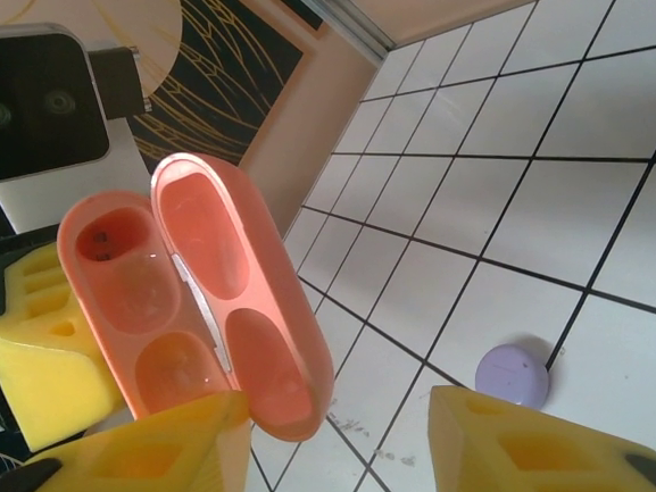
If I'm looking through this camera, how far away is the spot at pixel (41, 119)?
It's roughly 13.8 centimeters from the lens.
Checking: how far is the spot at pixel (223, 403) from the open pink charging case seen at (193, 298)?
My estimate is 2.6 centimeters.
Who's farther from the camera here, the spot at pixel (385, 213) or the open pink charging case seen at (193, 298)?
That would be the spot at pixel (385, 213).
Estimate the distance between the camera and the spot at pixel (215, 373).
9.6 centimeters.
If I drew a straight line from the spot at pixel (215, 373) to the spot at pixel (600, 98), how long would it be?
approx 39.1 centimeters
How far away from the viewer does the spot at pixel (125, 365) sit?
8.8 centimeters from the camera.
